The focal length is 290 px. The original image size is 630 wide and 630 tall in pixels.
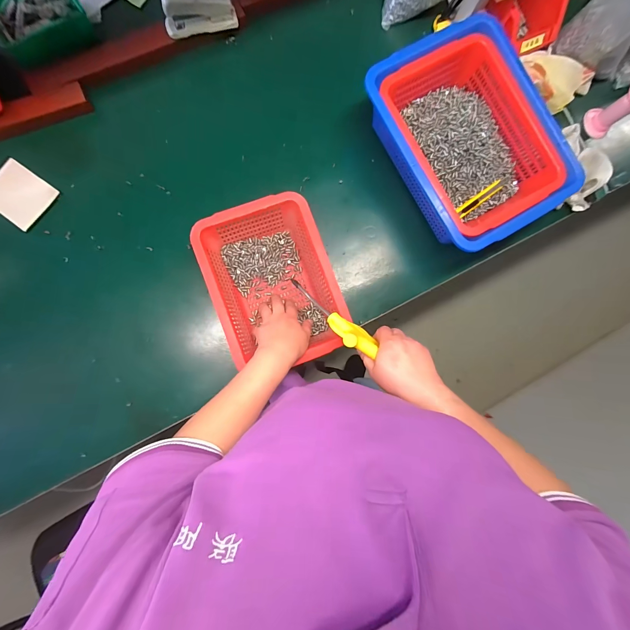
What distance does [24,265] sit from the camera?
53.6cm

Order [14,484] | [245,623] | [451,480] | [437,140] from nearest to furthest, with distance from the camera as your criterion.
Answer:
1. [245,623]
2. [451,480]
3. [437,140]
4. [14,484]

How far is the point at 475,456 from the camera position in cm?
24.6

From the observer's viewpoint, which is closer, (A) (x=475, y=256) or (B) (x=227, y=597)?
(B) (x=227, y=597)

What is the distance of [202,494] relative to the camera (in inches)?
8.18

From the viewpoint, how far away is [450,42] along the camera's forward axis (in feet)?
1.650

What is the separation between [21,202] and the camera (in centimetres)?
51.7

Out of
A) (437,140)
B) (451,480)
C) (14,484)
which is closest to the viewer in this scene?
(451,480)

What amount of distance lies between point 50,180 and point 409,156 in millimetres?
636

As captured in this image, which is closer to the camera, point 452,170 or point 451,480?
point 451,480

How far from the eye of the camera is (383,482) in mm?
214

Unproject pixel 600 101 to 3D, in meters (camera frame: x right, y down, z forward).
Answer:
(0.670, -0.500, 0.689)

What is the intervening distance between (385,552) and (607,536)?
253mm

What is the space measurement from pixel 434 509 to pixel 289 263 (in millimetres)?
445

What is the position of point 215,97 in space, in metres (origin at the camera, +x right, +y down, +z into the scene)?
(-0.195, -0.424, 0.573)

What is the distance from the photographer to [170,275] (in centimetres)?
56.3

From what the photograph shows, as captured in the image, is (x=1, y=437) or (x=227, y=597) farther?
(x=1, y=437)

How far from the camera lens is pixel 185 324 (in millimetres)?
567

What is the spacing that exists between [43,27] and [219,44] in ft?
0.922

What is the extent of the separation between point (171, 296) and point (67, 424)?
1.226 ft

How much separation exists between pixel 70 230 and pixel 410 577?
0.689 m

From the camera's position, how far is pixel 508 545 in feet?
0.613

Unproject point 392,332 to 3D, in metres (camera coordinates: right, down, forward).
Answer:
(0.112, 0.026, 0.425)
